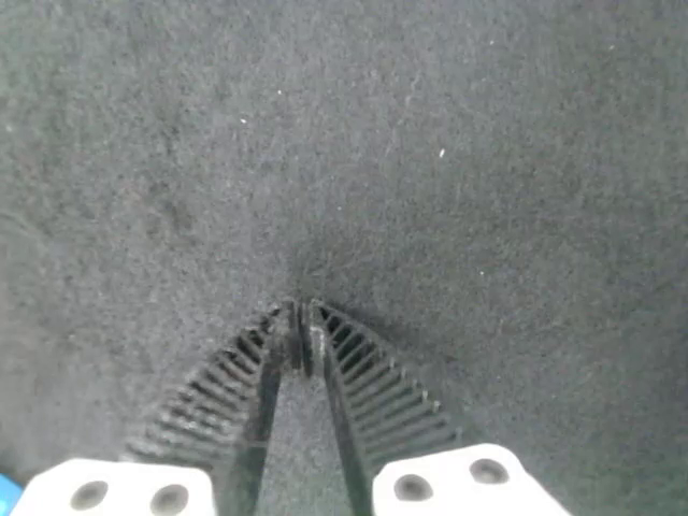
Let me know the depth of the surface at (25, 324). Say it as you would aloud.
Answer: thirteen centimetres
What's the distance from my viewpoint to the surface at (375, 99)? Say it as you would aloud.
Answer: twelve centimetres
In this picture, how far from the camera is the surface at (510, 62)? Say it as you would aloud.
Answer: eleven centimetres
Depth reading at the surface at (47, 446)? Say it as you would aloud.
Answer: thirteen centimetres
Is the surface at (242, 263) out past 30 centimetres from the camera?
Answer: no
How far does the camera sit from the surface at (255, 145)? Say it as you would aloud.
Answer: twelve centimetres
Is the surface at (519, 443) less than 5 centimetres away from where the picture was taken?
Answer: no
